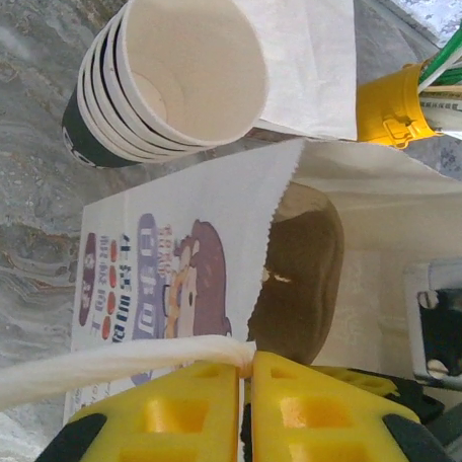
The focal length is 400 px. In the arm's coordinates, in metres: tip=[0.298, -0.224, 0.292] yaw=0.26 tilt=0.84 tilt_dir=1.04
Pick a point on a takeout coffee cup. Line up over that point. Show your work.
Takeout coffee cup: at (174, 69)
Where the gripper would land: (27, 301)
Error right in the image ~ 0.067 m
Error up in the image ~ 0.164 m
Image right, in the arm's axes = (cos(yaw), sin(yaw)) = (cos(0.26), sin(0.26)) = (0.966, 0.257)
Image up, in the arm's axes = (-sin(yaw), cos(yaw)) = (-0.257, 0.966)
Move = error right * image right + error up * image up = 0.067 * (0.966, 0.257) + 0.164 * (-0.257, 0.966) = (0.023, 0.176) m
Target = tip + move = (0.298, -0.224) + (0.023, 0.176) = (0.321, -0.048) m
Length of the move = sqrt(0.023**2 + 0.176**2) = 0.177 m
Lined up before the move (within 0.02 m)? 0.177 >= 0.02, so no
